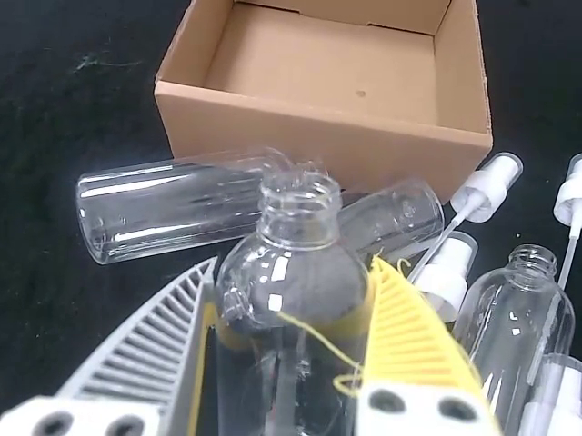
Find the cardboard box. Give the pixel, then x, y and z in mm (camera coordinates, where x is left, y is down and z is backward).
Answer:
(318,136), at (-18, -36, -194)

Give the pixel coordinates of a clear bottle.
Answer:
[293,209]

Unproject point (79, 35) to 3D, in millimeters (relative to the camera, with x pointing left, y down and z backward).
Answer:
(156, -137, -323)

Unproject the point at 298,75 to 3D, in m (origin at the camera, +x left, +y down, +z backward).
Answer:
(-0.013, -0.095, -0.289)

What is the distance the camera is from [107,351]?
8.9 cm

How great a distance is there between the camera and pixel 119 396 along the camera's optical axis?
0.079 m

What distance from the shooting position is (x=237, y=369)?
0.113 metres

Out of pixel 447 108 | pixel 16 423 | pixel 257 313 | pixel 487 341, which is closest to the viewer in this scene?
pixel 16 423

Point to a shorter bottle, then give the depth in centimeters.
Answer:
(391, 213), 19.4 centimeters

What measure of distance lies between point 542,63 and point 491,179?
16.8 cm

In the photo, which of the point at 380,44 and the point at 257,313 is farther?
the point at 380,44

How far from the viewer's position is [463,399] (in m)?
0.076

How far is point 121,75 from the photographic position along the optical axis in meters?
0.297

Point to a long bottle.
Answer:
(174,204)

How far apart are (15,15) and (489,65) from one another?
0.378m

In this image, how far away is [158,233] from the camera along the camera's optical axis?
18.2cm

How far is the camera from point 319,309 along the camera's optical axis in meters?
0.106

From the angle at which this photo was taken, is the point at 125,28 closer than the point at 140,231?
No

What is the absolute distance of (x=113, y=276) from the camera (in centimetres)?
21.0

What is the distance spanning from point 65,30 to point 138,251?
238mm

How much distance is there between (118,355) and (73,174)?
0.186m
